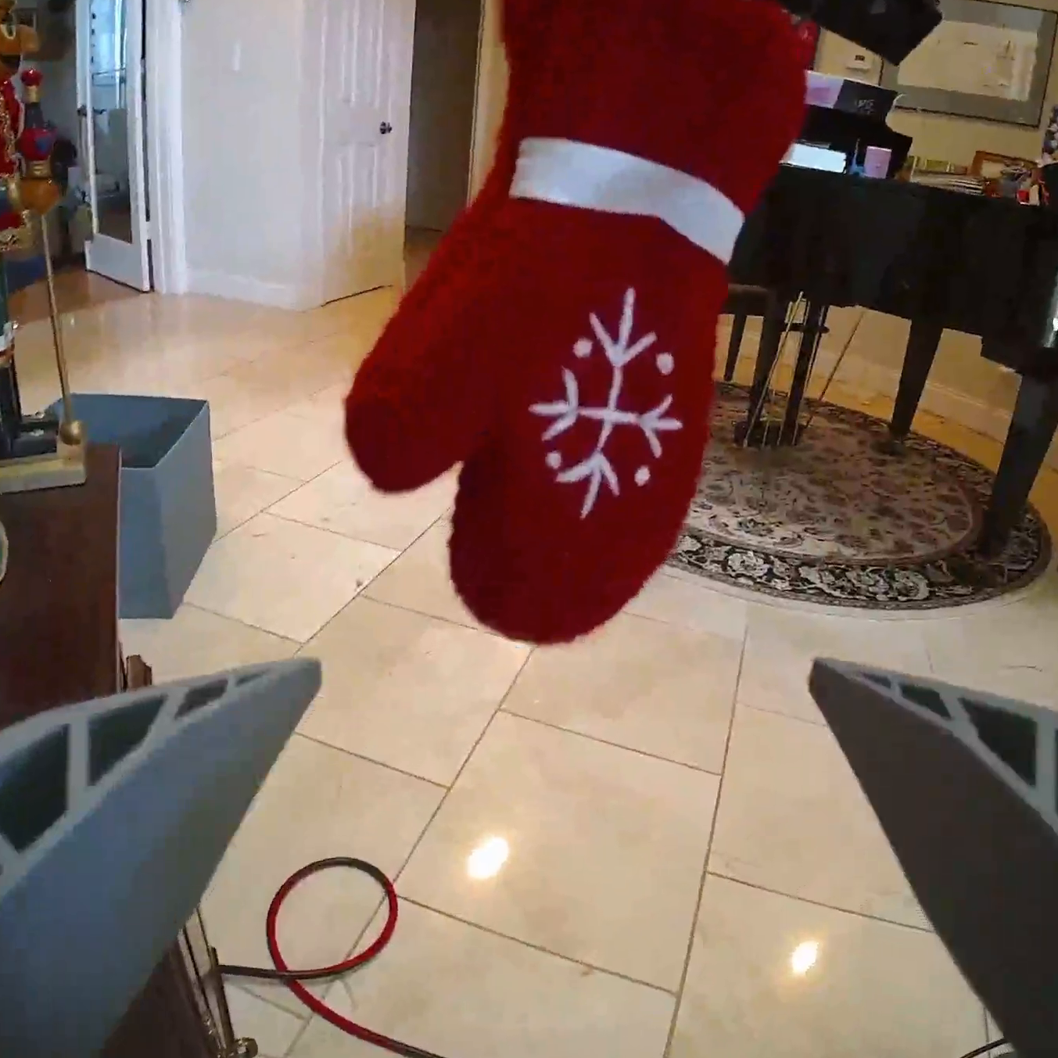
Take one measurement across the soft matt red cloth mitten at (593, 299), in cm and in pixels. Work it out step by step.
Physical size ≈ 5.8 cm
Endpoints: (442, 242), (714, 346)
Size in pixels = √((714 - 442)² + (346 - 242)²) = 291 px
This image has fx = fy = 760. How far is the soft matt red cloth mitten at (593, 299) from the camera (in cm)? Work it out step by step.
Depth = focal length · physical size / size in pixels = 760 · 5.8 / 291 = 15.1 cm
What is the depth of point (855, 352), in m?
3.545
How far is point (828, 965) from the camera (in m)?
0.929
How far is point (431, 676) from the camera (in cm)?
138.4
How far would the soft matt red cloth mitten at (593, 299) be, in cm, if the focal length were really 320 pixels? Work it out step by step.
Depth = focal length · physical size / size in pixels = 320 · 5.8 / 291 = 6.4 cm
